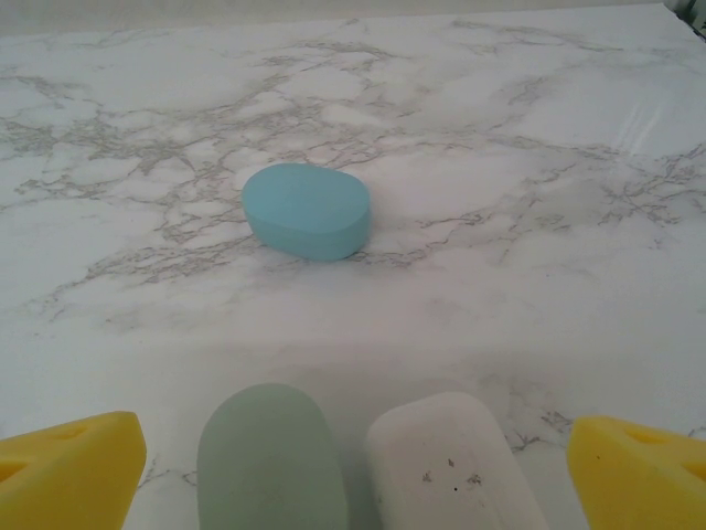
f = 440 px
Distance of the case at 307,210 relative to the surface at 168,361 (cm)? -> 8.4 cm
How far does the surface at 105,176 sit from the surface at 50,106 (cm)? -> 10.2 cm
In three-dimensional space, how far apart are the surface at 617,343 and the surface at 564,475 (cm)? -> 5.9 cm
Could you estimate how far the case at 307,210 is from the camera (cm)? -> 18.9 cm
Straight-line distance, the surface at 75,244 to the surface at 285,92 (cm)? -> 16.3 cm
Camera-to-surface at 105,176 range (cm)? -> 24.8 cm
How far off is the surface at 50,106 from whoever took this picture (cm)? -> 29.8 cm
